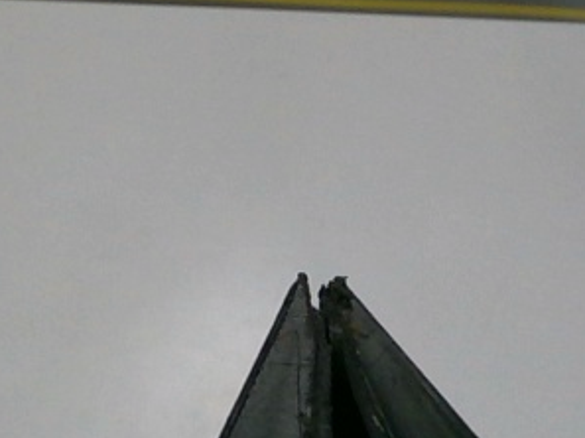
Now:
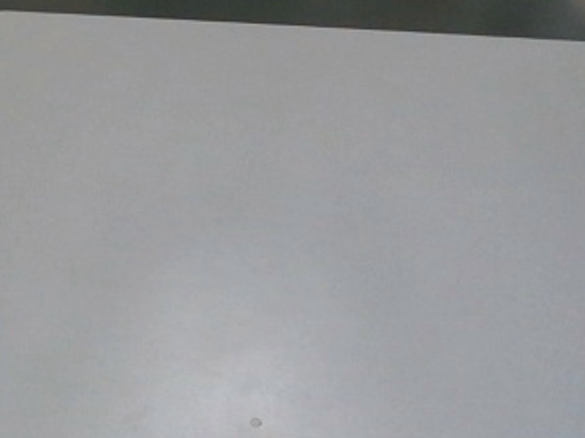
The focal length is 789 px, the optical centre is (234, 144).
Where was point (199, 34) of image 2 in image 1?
[185, 21]
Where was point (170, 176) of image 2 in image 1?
[144, 195]
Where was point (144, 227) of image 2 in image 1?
[112, 260]
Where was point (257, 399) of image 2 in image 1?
out of view
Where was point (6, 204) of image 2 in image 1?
out of view
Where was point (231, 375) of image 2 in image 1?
out of view
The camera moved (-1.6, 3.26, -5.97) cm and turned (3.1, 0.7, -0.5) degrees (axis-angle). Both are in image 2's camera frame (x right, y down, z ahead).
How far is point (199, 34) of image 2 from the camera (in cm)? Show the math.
Same point in image 1: (185, 21)
Lens distortion: small
Without the rotation = (185, 21) rotated by (-3.1, -0.7, 0.5) degrees = (177, 64)
Shift in y = 64 - 34 = 30 px
Pixels from centre = 64 - 144 = -80 px
Depth = (focal length · move down - pixels from centre · move ahead) / shift = (789 · 3.26 - (-80) · (-5.97)) / 30 = (2572.14 - 477.6) / 30 = 2094.54 / 30 = 69.8 cm
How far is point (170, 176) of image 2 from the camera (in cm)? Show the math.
Same point in image 1: (144, 195)
Lens distortion: small
Without the rotation = (144, 195) rotated by (-3.1, -0.7, 0.5) degrees = (133, 237)
Shift in y = 237 - 176 = 61 px
Pixels from centre = 237 - 144 = 93 px
Depth = (focal length · move down - pixels from centre · move ahead) / shift = (789 · 3.26 - 93 · (-5.97)) / 61 = (2572.14 - (-555.21)) / 61 = 3127.35 / 61 = 51.3 cm
